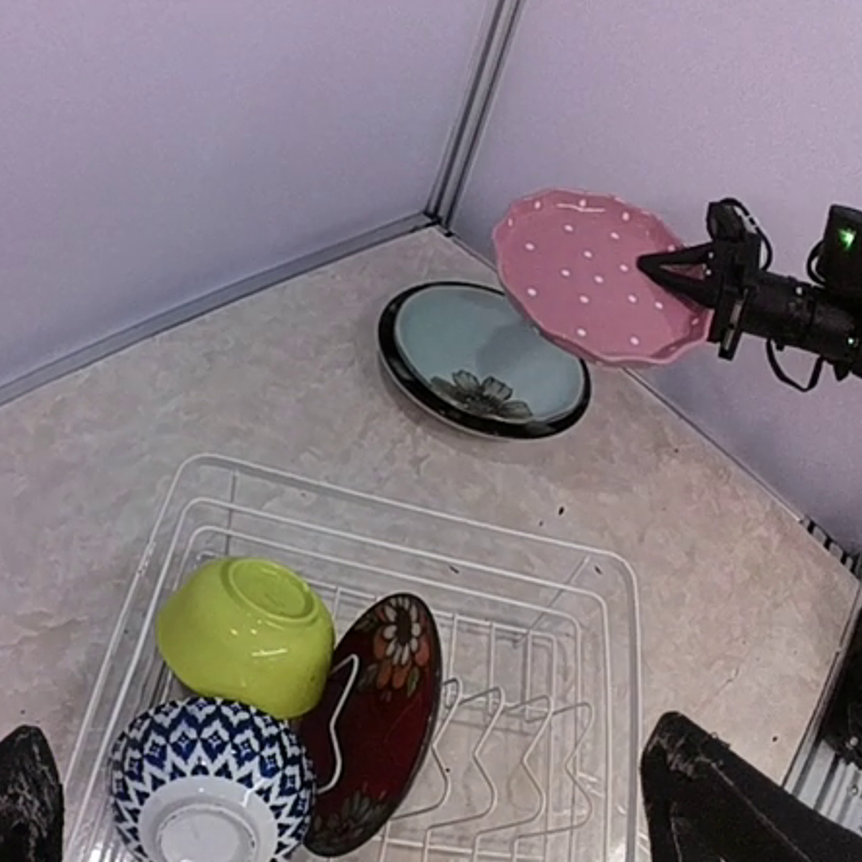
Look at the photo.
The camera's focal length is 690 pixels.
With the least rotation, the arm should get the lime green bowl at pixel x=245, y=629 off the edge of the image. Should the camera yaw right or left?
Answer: right
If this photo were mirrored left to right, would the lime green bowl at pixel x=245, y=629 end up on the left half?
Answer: no
